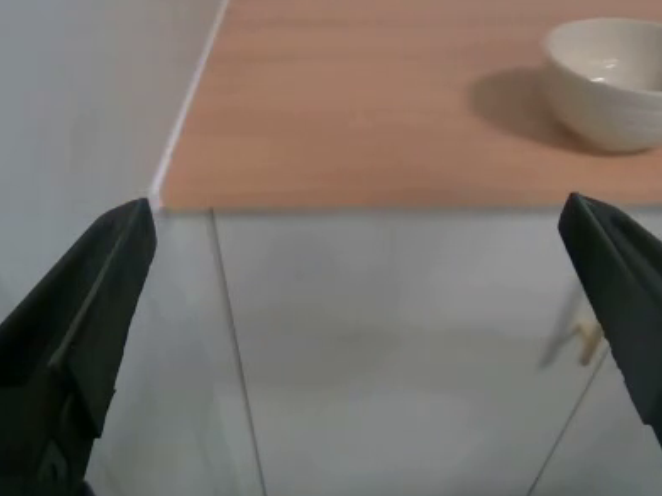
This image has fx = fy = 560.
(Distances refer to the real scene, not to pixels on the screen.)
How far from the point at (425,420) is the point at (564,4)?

47.1 cm

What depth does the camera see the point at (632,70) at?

44.9 cm

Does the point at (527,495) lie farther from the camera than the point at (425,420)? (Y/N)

Y

